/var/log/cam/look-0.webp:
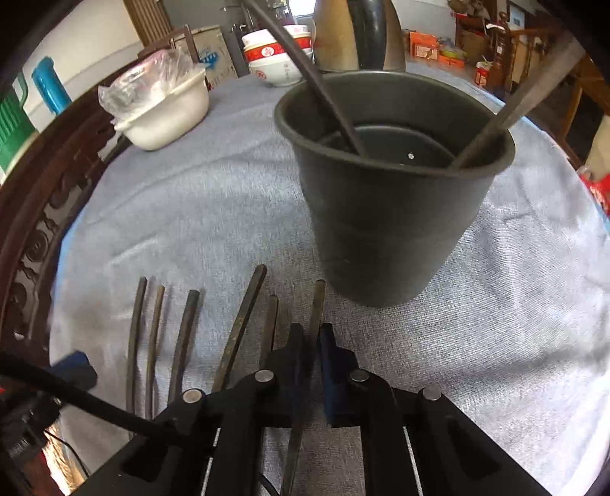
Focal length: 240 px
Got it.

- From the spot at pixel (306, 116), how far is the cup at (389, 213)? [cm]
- 5.4 centimeters
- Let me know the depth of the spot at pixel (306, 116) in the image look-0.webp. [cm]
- 7.7 centimeters
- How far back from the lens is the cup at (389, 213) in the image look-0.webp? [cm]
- 5.7 centimeters
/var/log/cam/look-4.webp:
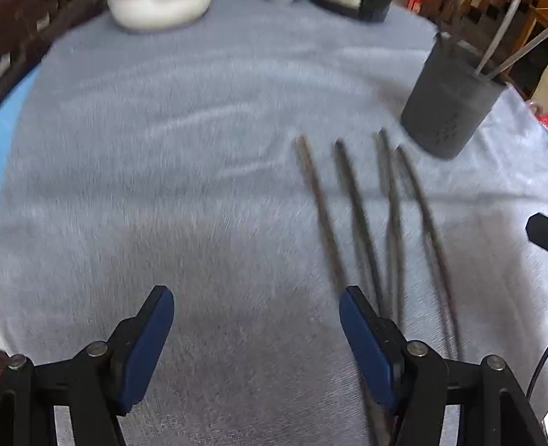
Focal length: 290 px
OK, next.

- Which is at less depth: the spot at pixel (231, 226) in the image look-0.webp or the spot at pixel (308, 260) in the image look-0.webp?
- the spot at pixel (308, 260) in the image look-0.webp
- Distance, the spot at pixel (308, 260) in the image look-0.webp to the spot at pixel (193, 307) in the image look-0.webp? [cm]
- 8.4 centimeters
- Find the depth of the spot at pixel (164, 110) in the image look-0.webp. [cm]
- 23.1 centimeters
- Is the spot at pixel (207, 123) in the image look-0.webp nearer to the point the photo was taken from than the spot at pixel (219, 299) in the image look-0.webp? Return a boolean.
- false
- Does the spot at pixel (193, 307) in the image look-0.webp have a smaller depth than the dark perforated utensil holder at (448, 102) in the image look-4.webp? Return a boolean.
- true
